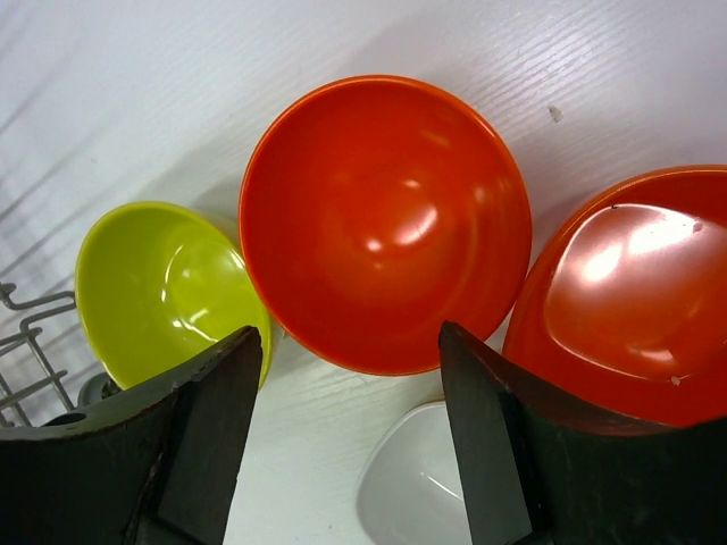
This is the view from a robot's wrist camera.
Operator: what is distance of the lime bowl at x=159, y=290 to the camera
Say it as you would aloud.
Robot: twenty-six centimetres
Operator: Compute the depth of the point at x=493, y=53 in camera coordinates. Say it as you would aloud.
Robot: nineteen centimetres
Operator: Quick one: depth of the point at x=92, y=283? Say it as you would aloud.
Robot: twenty-three centimetres
